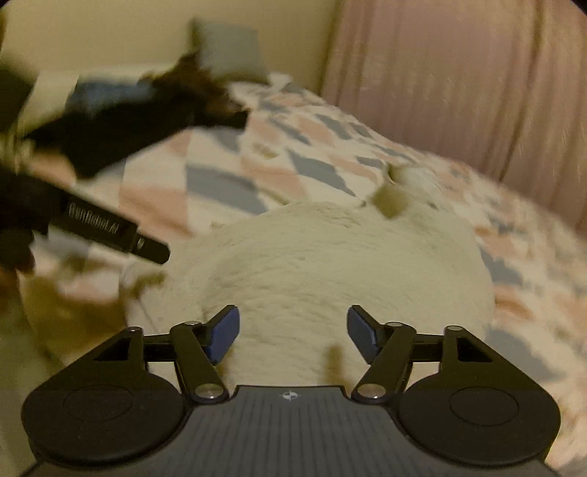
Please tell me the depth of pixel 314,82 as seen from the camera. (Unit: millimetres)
1864 mm

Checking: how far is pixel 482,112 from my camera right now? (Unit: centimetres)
126.8 cm

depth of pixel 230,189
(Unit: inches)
17.9 in

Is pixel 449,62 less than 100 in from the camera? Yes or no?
yes

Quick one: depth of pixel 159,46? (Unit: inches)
35.5 in

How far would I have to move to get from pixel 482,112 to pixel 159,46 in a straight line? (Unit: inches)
73.8 in

